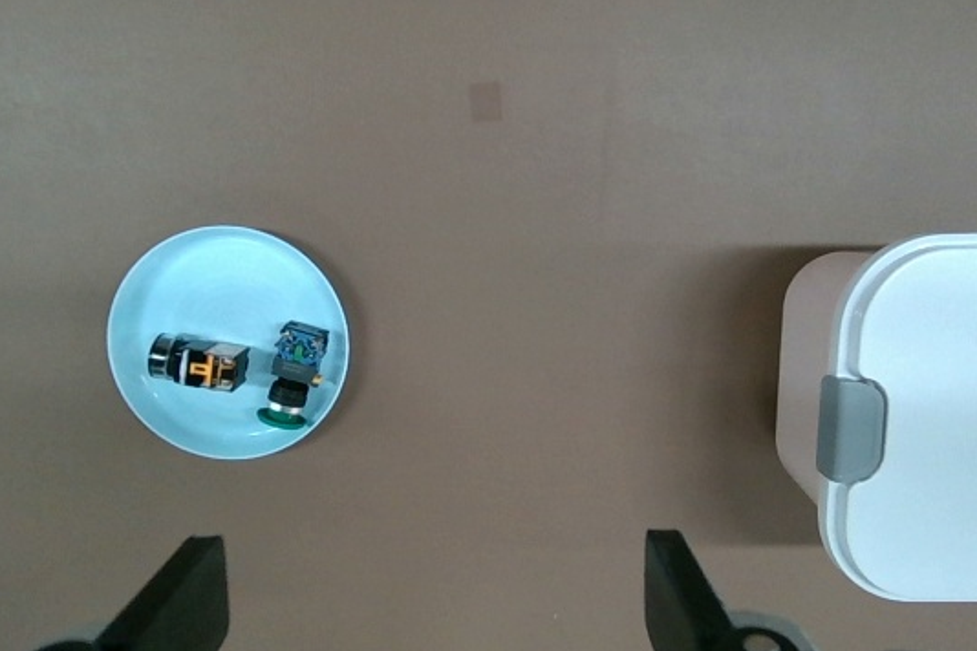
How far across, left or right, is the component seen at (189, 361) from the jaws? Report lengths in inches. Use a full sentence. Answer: The TCP must translate sideways to align with the component seen at (189, 361), by 8.3 in to the left.
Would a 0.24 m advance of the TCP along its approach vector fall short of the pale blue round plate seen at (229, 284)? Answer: yes
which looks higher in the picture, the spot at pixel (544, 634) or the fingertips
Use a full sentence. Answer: In the picture, the fingertips appear higher than the spot at pixel (544, 634).
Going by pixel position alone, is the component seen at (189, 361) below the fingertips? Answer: No.
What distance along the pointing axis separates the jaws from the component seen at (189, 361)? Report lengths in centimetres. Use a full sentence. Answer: In the pointing direction, the distance still to close between the jaws and the component seen at (189, 361) is 35.9 cm.
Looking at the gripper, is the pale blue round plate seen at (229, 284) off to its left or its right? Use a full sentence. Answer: To bring the tool in line with the pale blue round plate seen at (229, 284), nudge it left.
